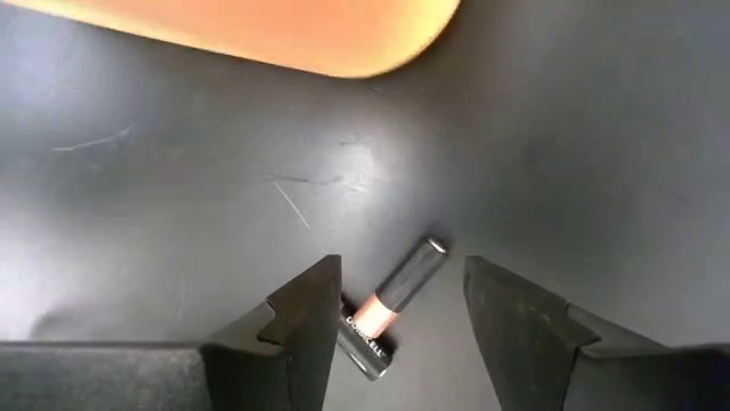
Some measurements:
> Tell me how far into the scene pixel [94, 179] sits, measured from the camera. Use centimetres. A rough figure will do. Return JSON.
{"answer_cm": 21}
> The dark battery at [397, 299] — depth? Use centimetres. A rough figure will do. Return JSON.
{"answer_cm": 16}
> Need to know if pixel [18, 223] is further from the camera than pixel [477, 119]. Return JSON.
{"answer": true}
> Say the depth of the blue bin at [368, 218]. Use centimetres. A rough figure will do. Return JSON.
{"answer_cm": null}
